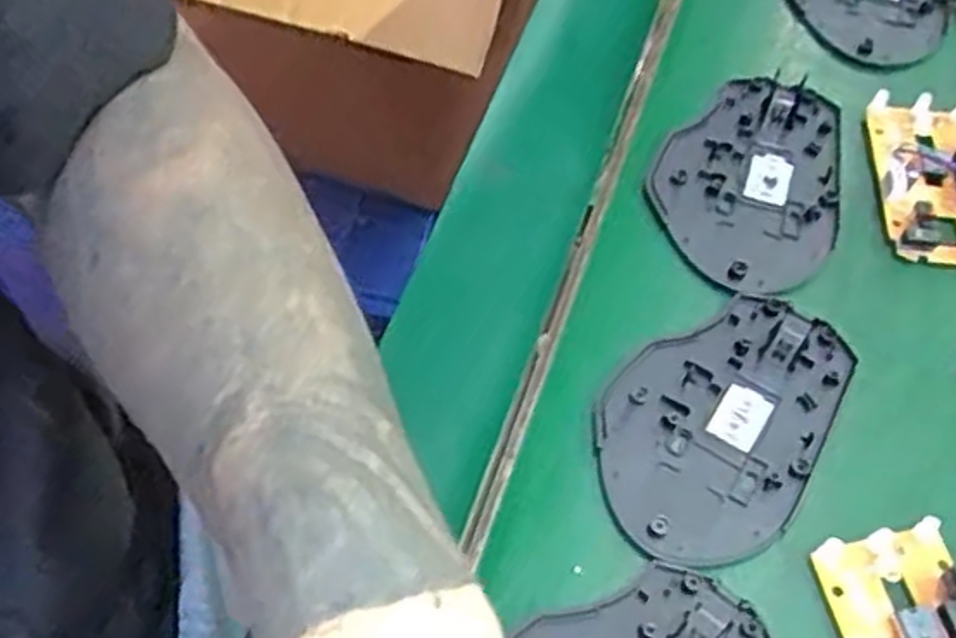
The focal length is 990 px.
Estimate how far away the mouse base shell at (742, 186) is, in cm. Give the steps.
Endpoints: (744, 78), (746, 296)
Real size ≈ 8.6 cm
Size in the image = √((746 - 744)² + (296 - 78)²) = 218 px
Depth = focal length × real size / size in the image = 990 × 8.6 / 218 = 39.1 cm
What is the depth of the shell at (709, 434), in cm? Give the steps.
Endpoints: (780, 300), (651, 560)
Real size ≈ 9.9 cm
Size in the image = √((780 - 651)² + (560 - 300)²) = 290 px
Depth = focal length × real size / size in the image = 990 × 9.9 / 290 = 33.8 cm
